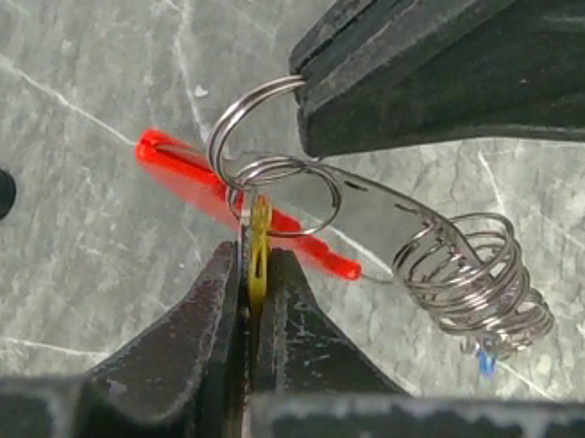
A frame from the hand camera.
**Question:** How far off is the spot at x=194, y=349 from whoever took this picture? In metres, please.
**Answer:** About 0.090m.

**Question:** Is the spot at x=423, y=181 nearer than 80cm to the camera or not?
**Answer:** Yes.

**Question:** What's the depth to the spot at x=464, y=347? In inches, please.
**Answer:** About 13.9in.

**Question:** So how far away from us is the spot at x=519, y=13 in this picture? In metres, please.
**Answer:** About 0.084m.

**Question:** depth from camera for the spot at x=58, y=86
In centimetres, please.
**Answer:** About 49.7cm.

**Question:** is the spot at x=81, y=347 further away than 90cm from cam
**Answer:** No.

